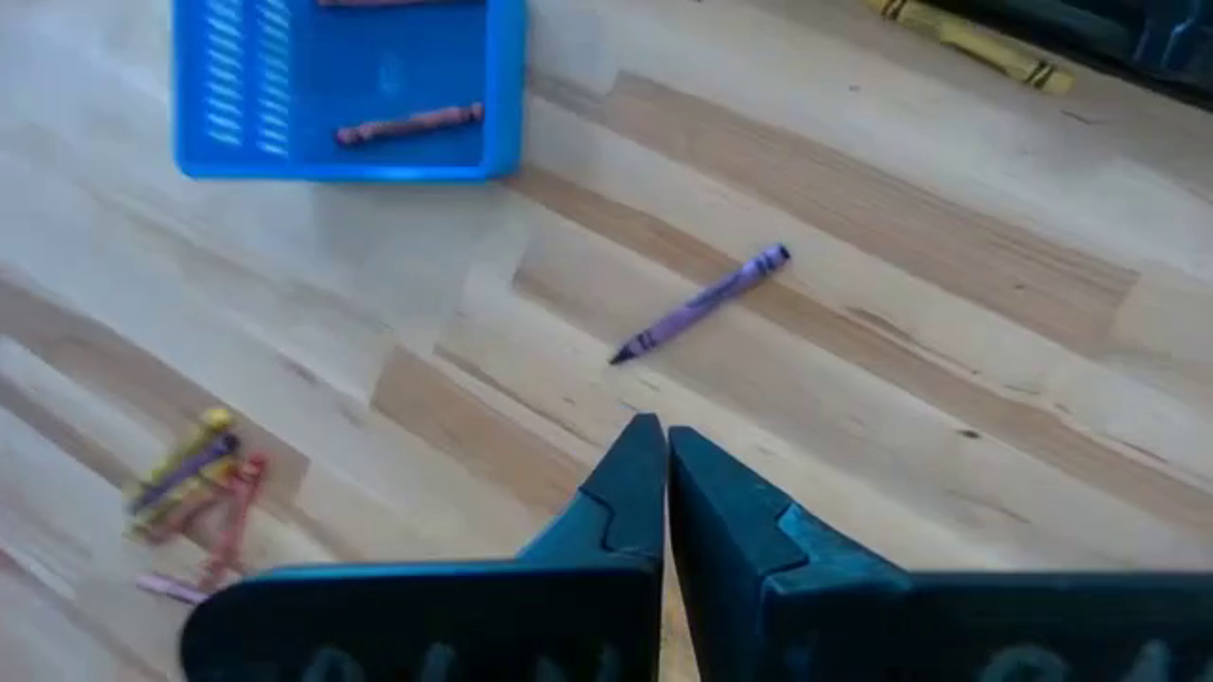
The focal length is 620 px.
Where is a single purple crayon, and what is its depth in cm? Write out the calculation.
Location: (702, 302)
Endpoints: (613, 364), (787, 250)
Size in pixels = sqrt((787 - 613)^2 + (364 - 250)^2) = 208 px
Actual size: about 9.3 cm
Depth = focal length * actual size / size in pixels = 620 * 9.3 / 208 = 27.7 cm
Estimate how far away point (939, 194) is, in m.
0.250
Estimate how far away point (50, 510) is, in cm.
38.4
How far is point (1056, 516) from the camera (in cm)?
24.9
